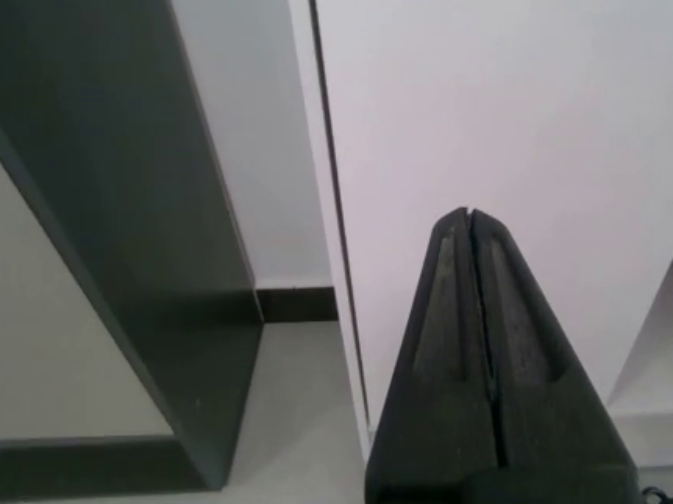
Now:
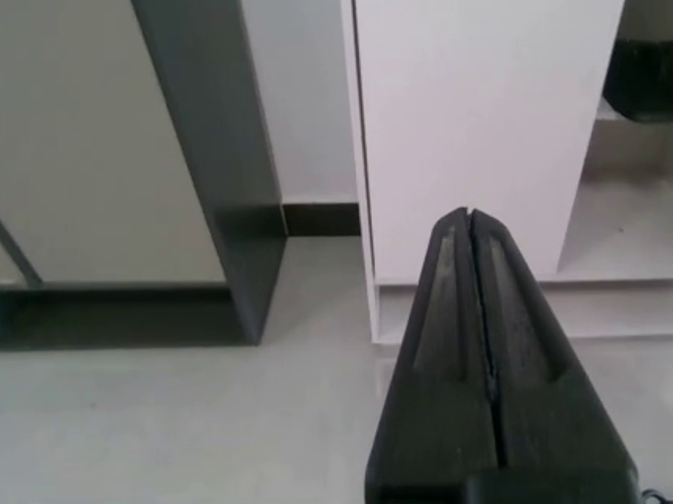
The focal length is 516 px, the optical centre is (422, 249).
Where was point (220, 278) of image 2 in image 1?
[163, 432]
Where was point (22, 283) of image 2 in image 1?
out of view
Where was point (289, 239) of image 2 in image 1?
[266, 326]
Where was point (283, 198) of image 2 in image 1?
[256, 283]
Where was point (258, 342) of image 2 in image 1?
[223, 483]
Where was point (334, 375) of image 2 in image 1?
out of view
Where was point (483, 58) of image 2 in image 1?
[519, 183]
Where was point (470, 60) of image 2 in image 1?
[500, 186]
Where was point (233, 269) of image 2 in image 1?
[179, 419]
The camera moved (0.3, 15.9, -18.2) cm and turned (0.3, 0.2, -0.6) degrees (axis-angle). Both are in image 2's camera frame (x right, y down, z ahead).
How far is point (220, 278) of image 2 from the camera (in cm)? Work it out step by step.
Match in image 1: (163, 432)
Lens distortion: small
Without the rotation = (163, 432) rotated by (-0.3, -0.2, 0.6) degrees = (158, 433)
Shift in y = 433 − 278 = 155 px
Pixels from centre = 433 − 249 = 184 px
Depth = (focal length × move down − pixels from centre × move ahead) / shift = (516 × 15.9 − 184 × (-18.2)) / 155 = (8204.4 − (-3348.8)) / 155 = 11553.2 / 155 = 74.5 cm
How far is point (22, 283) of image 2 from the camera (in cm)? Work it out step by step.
Match in image 1: out of view, so can't triangulate
Estimated depth ≈ 74.5 cm
